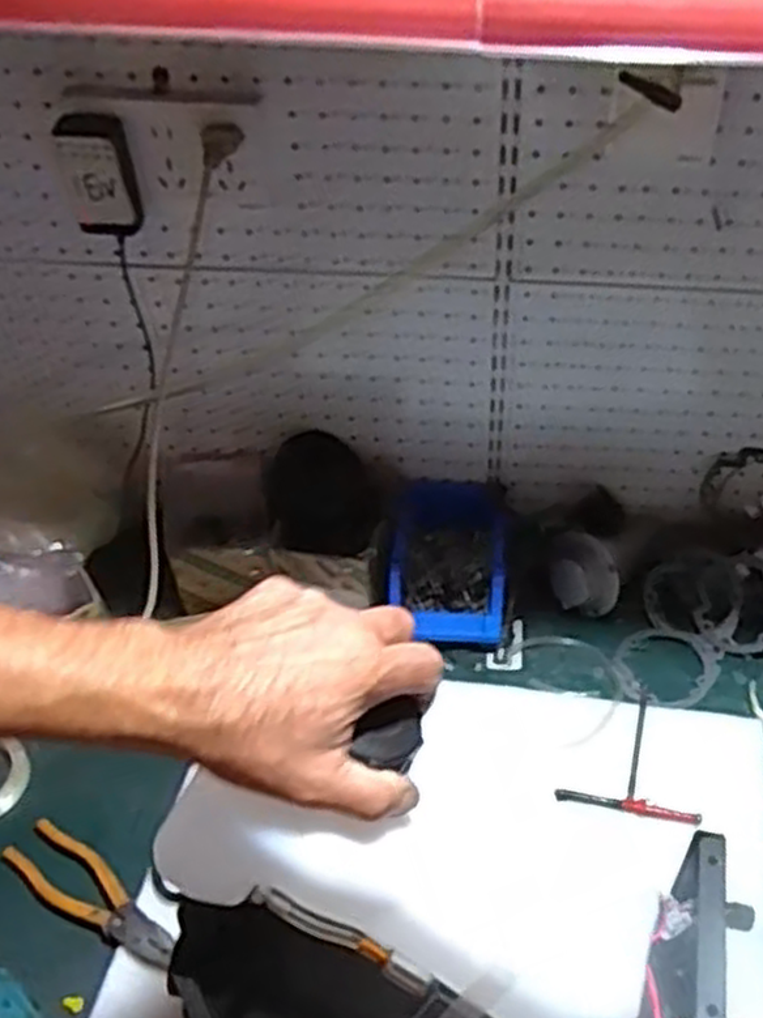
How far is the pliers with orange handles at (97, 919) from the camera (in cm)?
81.3
